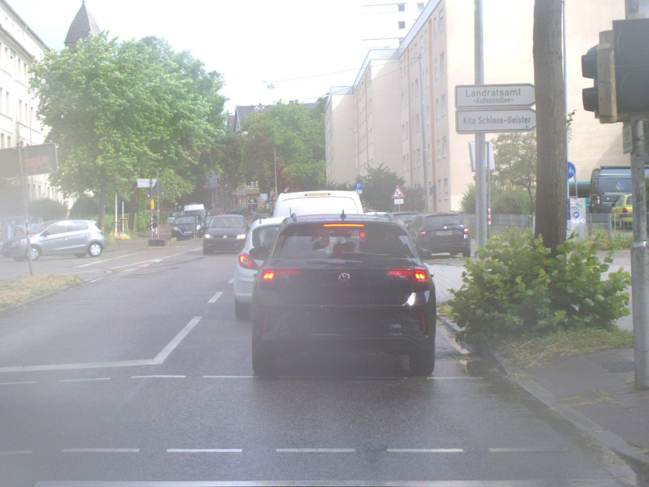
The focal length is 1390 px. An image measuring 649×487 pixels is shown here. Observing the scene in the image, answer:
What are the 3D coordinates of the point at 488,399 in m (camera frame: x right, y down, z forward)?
(1.49, 1.40, 12.64)

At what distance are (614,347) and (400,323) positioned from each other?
2528 millimetres

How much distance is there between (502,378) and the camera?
15.0 metres

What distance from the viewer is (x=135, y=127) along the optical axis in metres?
69.4

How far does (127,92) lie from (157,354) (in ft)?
184

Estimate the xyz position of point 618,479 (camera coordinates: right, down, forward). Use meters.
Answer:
(1.73, 1.38, 8.19)

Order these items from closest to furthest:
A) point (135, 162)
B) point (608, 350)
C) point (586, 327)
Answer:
point (608, 350) → point (586, 327) → point (135, 162)

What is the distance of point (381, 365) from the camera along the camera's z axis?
12.8 m

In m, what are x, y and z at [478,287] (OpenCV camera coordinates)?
(1.42, 0.40, 12.86)

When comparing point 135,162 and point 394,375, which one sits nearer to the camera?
point 394,375

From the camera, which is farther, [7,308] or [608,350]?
[7,308]

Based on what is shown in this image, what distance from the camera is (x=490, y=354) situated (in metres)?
15.2

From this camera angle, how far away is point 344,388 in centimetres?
1272

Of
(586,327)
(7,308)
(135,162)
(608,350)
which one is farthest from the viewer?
(135,162)

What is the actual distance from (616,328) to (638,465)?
6.65m

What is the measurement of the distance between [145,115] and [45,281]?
128ft

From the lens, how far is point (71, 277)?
32036 mm

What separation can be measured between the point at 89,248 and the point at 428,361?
4001 cm

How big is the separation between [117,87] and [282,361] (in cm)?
5785

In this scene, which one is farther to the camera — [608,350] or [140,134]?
[140,134]

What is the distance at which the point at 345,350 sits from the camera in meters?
12.8

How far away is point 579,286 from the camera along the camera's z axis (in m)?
15.0

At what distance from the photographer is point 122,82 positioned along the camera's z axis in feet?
229
